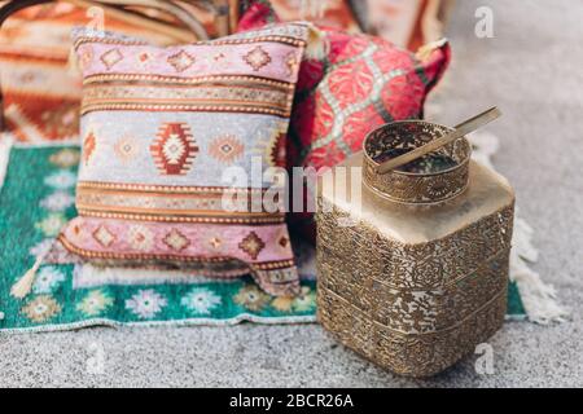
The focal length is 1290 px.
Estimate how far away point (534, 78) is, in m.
2.958
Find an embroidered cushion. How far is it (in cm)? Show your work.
Pixel: (187, 153)
Edge pixels: (174, 264), (197, 44)
Size in pixels = √((197 - 174)² + (264 - 44)²) = 221 px
True size ≈ 37.4 cm
Depth = focal length × true size / size in pixels = 1290 × 37.4 / 221 = 218.3 cm
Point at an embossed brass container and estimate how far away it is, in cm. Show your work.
Pixel: (412, 251)
Edge pixels: (412, 375), (415, 122)
Size in pixels = √((415 - 412)² + (375 - 122)²) = 253 px
True size ≈ 38.8 cm
Depth = focal length × true size / size in pixels = 1290 × 38.8 / 253 = 197.8 cm
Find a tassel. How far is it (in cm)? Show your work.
Pixel: (29, 277)
Edge pixels: (16, 298), (53, 241)
Size in pixels = √((53 - 16)² + (298 - 241)²) = 68 px
True size ≈ 11.7 cm
Depth = focal length × true size / size in pixels = 1290 × 11.7 / 68 = 222.0 cm
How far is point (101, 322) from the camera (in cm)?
214.9
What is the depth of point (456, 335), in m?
2.013
